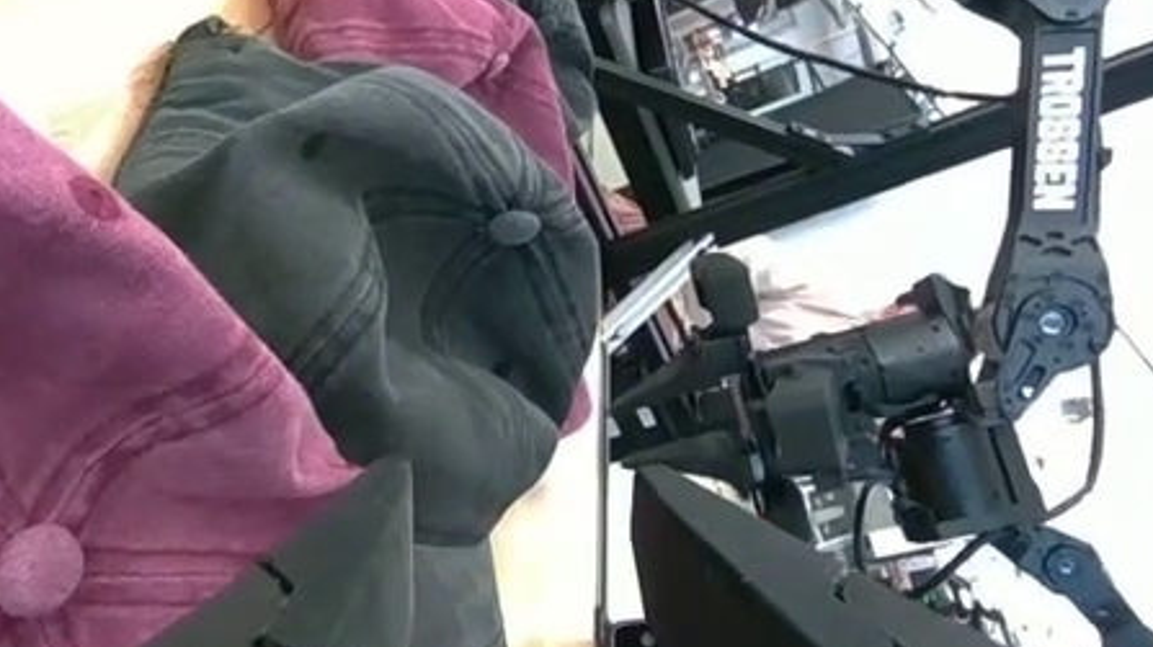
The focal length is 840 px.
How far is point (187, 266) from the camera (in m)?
0.14
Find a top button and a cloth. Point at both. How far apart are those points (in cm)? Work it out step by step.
Top button: pixel (42, 555), depth ≈ 14.0 cm
Cloth: pixel (367, 215), depth ≈ 22.9 cm
Offset across the image ≈ 8.5 cm
Depth offset = 22.9 − 14.0 = 8.9 cm
Straight-line distance = √(offset across the image² + depth offset²) = √(8.5² + 8.9²) = 12.3 cm
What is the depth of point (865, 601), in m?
0.07
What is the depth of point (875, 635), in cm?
6.3
